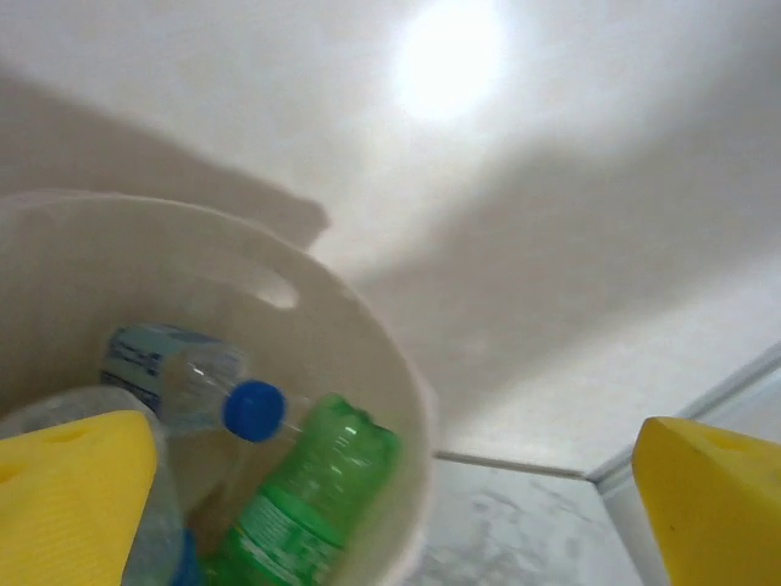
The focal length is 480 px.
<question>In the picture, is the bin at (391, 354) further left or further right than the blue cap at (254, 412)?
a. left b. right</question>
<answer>b</answer>
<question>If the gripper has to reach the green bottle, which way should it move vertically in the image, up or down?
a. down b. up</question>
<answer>a</answer>
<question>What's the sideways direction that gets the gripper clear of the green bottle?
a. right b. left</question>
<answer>a</answer>
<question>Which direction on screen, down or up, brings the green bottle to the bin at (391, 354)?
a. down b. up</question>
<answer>b</answer>
